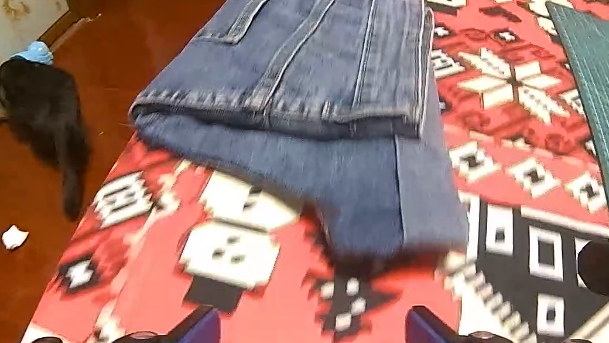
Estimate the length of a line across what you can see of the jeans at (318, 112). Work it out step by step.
Real span ≈ 19.6 cm
Edges: (145, 142), (436, 92)
Apparent span = sqrt((436 - 145)^2 + (142 - 92)^2) = 295 px
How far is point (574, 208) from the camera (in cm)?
25.0
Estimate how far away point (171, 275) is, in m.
0.223
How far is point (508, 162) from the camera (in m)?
0.270
